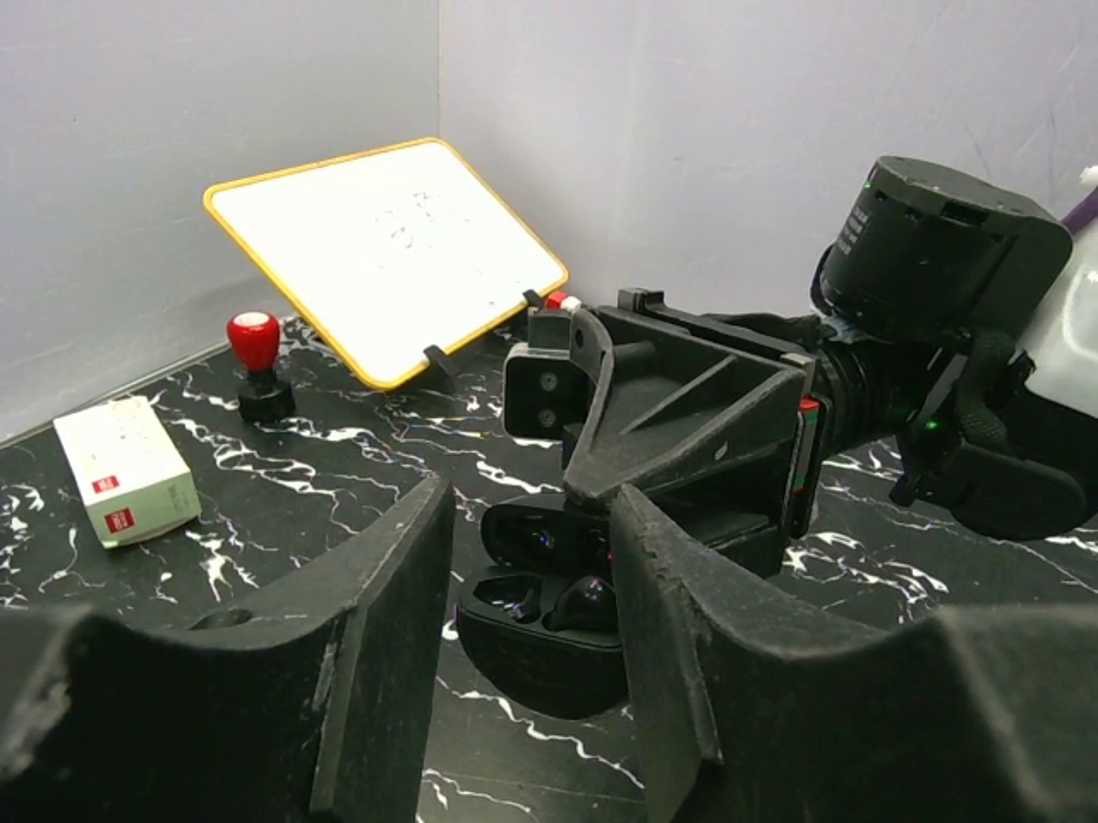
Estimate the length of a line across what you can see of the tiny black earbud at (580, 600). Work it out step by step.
Actual size ≈ 1.1 cm
Opposite edges: (580, 578), (580, 630)
Size in pixels = 630 − 578 = 52 px
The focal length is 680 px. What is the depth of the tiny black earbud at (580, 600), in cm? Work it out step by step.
Depth = focal length × actual size ÷ size in pixels = 680 × 1.1 ÷ 52 = 14.4 cm
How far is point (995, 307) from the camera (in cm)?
24.0
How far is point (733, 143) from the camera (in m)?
0.610
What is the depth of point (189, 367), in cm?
56.0
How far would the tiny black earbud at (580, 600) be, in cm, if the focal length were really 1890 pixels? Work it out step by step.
Depth = focal length × actual size ÷ size in pixels = 1890 × 1.1 ÷ 52 = 40.0 cm
